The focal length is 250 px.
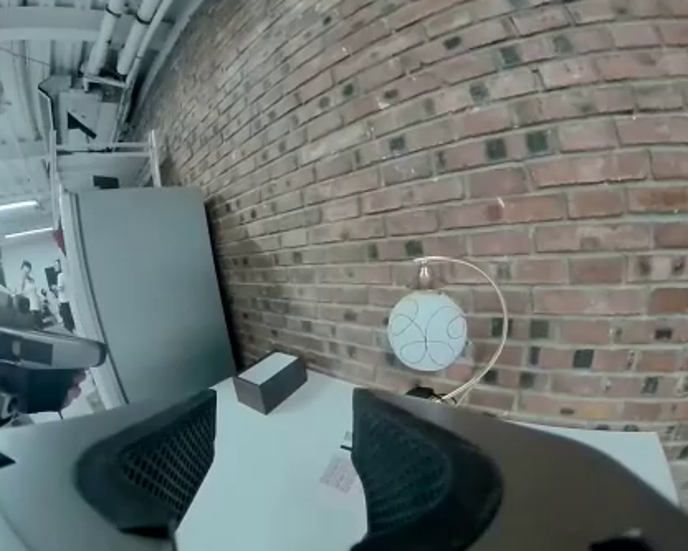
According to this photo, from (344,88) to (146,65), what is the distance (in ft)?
6.08

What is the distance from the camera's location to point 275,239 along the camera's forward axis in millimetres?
815

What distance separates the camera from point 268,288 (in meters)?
0.89

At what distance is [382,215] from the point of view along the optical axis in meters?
0.60

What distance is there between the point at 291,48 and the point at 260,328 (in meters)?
1.02

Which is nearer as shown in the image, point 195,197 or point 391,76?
point 391,76

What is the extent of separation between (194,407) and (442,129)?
0.60 meters

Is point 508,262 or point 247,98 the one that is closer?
point 508,262

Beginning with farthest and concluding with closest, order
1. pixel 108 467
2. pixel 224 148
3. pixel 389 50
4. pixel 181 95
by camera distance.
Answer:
1. pixel 181 95
2. pixel 224 148
3. pixel 389 50
4. pixel 108 467

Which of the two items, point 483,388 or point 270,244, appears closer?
point 483,388

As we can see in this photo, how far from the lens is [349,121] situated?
1.893ft

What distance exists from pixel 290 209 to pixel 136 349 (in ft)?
2.42

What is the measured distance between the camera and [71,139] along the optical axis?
1.05 m

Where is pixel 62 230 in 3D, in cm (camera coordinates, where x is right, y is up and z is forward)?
(-101.2, 15.9, 54.0)

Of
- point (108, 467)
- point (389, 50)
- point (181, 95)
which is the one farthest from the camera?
point (181, 95)

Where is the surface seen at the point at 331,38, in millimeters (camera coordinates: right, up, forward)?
(1, 641, 526)

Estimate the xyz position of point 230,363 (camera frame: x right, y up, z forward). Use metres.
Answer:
(-0.498, -0.407, 1.018)

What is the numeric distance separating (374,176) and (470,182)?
0.710ft

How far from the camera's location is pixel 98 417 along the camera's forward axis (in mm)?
42

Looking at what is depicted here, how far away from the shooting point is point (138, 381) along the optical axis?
26.12 inches

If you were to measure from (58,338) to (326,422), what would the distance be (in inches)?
23.71

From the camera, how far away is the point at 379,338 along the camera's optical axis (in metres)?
0.68

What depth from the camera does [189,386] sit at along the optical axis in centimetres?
84.0
